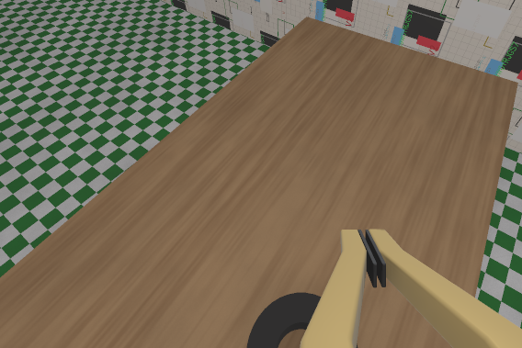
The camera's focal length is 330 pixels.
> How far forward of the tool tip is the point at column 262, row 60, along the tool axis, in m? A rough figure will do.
0.28 m.
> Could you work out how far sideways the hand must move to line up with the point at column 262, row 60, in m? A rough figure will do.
Left: 0.08 m.
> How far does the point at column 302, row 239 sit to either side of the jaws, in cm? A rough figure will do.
Left: 3 cm.
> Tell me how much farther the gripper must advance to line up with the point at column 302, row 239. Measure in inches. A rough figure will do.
4 in.
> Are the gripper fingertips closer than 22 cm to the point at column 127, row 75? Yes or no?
No.
